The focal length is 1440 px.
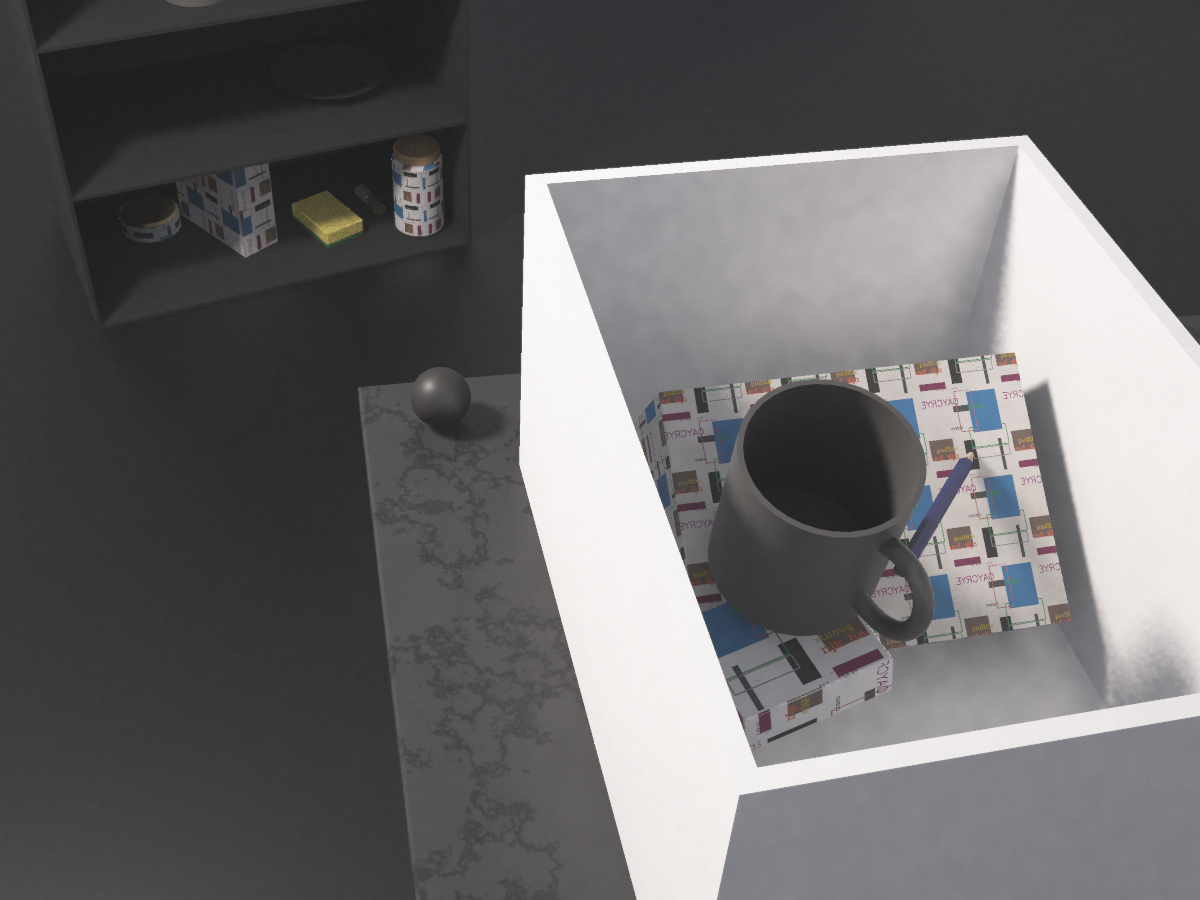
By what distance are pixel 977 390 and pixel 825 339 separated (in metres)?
0.12

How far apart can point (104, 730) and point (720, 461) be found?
970 mm

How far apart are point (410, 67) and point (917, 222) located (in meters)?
1.41

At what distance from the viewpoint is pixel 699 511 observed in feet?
2.54

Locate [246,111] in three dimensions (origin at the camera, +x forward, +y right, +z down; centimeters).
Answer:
(200.0, -49.2, -47.1)

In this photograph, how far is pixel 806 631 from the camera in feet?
2.35

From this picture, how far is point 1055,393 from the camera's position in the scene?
0.83m

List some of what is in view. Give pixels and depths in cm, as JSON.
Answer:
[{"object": "pencil", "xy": [939, 507], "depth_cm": 75.7}, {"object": "ball", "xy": [440, 397], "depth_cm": 93.0}]

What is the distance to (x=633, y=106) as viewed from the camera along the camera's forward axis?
248.0 centimetres

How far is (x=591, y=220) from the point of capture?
0.80 m

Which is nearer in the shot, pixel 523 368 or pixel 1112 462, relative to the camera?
pixel 1112 462

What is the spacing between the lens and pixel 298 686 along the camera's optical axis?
5.099 feet

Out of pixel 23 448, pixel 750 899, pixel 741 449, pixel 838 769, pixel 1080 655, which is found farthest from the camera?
pixel 23 448

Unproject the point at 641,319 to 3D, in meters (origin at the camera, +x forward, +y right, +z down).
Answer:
(0.862, 0.025, -0.078)

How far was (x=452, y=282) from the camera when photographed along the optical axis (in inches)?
82.29

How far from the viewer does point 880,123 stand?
8.149 feet

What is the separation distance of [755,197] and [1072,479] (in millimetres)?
243
